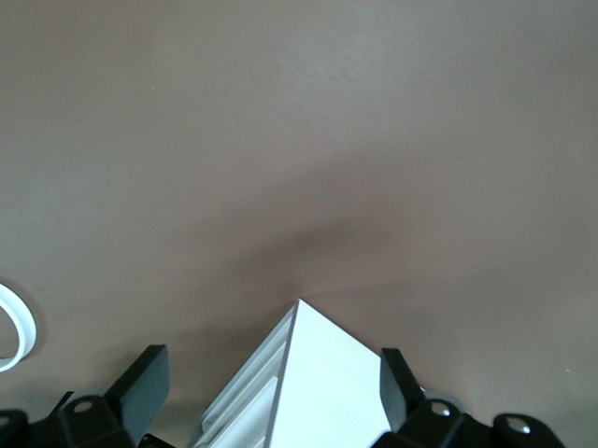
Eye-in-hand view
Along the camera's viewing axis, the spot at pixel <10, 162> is 49.1 cm out.
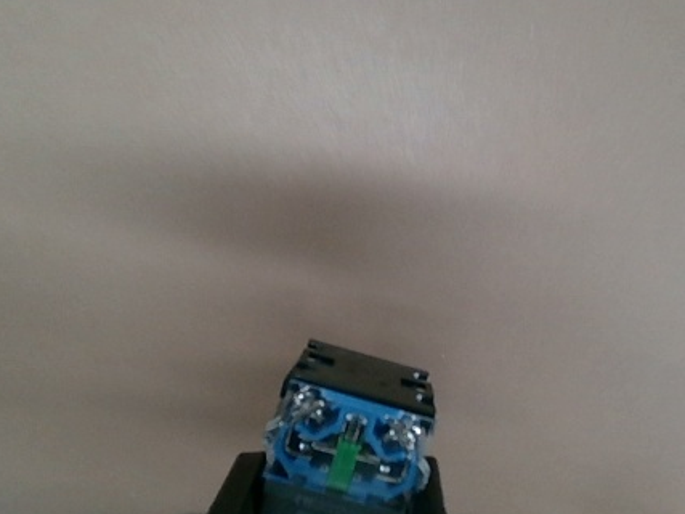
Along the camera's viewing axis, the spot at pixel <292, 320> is 28.5 cm out.
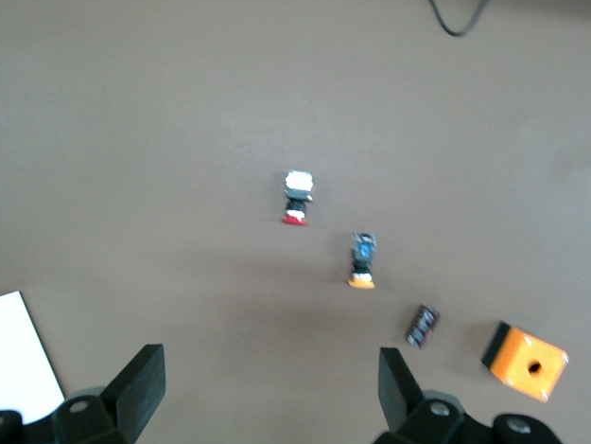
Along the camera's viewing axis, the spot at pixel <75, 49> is 55.2 cm out.
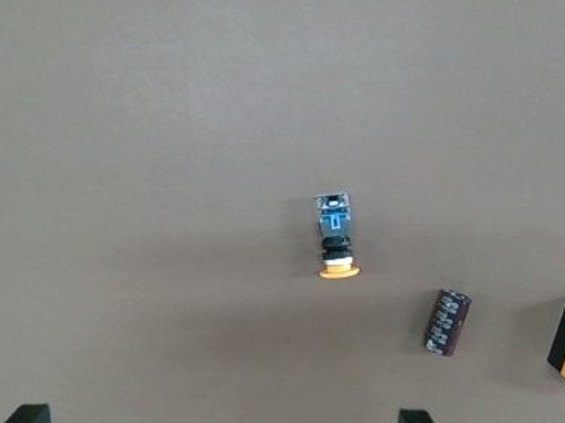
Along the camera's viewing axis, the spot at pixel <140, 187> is 59.3 cm out.
